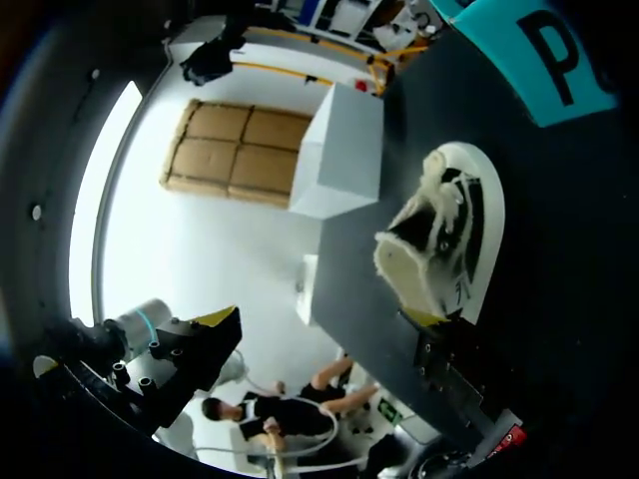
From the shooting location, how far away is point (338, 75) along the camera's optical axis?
5.726 feet

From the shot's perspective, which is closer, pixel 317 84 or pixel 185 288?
pixel 185 288

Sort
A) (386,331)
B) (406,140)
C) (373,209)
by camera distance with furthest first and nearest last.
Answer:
1. (373,209)
2. (406,140)
3. (386,331)

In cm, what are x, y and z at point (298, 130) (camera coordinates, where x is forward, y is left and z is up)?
(155.8, 17.8, 85.9)

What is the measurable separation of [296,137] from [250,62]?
3.837 feet

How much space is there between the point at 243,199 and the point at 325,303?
3.627 ft

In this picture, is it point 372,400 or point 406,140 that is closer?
point 406,140

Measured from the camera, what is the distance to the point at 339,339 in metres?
0.491

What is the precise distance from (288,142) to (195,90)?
3.865 ft

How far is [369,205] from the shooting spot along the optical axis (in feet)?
1.561

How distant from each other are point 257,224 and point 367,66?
1.978 meters

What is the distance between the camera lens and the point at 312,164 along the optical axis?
2.377 ft

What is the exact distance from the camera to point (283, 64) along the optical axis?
1.619 meters

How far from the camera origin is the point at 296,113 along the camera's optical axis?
1569 mm

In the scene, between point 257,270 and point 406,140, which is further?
point 257,270

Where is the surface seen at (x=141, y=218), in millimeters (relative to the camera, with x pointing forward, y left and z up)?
(1237, 1424, 146)

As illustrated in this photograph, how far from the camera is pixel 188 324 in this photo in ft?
0.241

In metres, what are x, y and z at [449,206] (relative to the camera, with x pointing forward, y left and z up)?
(0.167, -0.119, 0.028)

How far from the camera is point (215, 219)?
1441mm

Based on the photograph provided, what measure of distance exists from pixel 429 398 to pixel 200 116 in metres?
2.016

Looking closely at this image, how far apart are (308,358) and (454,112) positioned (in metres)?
1.875

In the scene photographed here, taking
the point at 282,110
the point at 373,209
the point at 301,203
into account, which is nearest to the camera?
the point at 373,209

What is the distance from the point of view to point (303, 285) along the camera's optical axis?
148.5 cm
